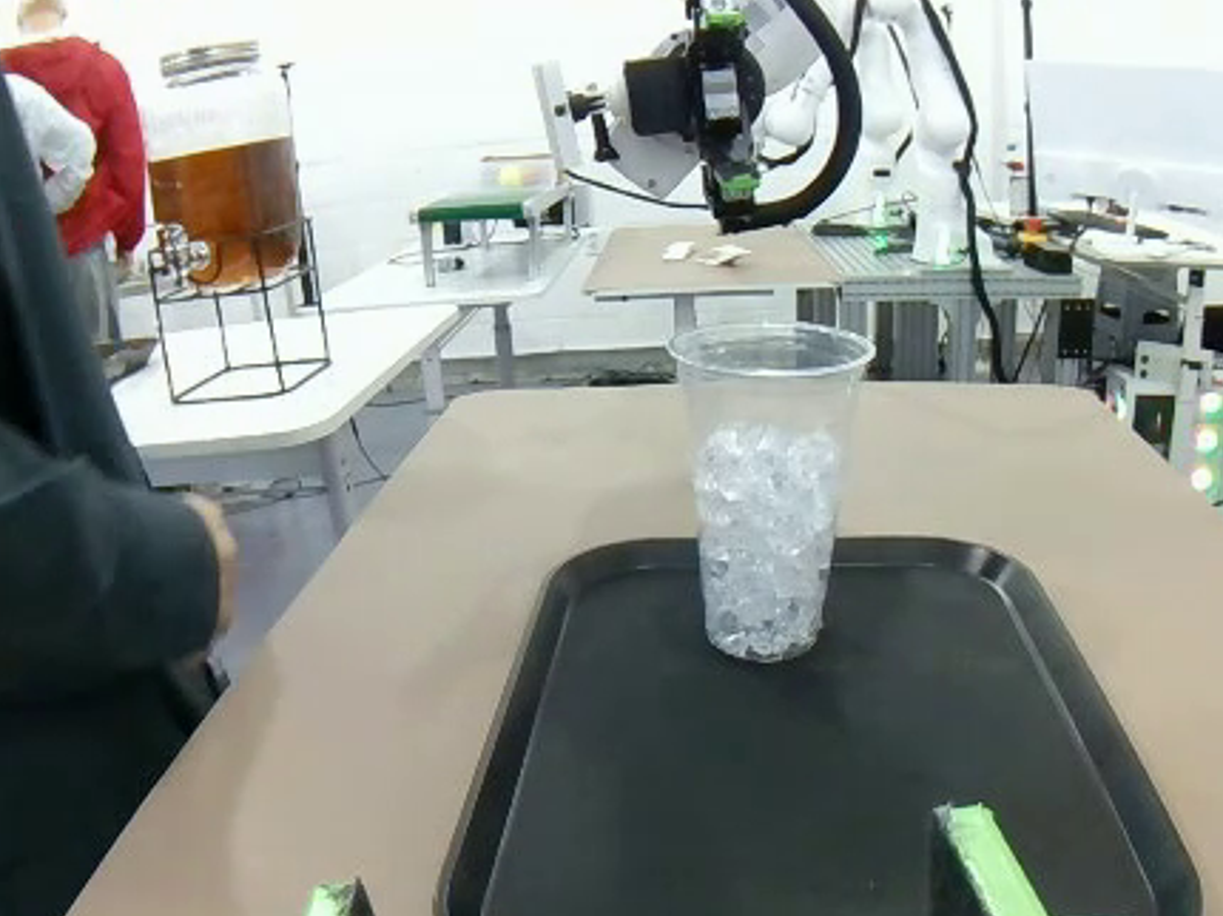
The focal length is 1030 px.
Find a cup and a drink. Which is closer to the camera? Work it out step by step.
Cup: pixel (769, 507), depth ≈ 44.6 cm
Drink: pixel (223, 183), depth ≈ 94.3 cm
Depths: 44.6 < 94.3
Closer: cup
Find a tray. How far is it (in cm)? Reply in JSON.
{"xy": [558, 795], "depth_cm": 41.0}
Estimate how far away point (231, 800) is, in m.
0.415
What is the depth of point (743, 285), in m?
2.134
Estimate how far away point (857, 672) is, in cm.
47.6
